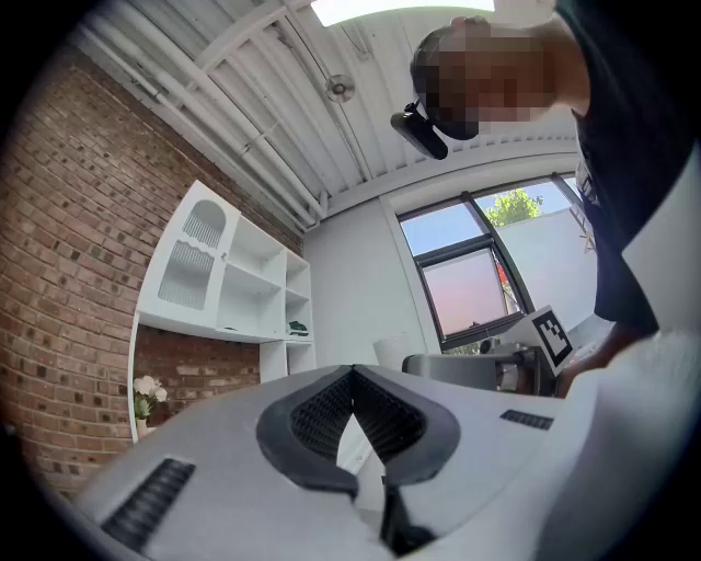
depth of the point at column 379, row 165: 1.77 m
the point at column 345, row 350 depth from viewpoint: 1.38 m
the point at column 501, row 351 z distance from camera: 0.14 m
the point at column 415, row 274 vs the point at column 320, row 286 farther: The point at column 320, row 286
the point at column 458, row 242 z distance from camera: 1.56 m
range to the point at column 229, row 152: 0.98 m
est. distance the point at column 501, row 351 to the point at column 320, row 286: 1.67 m
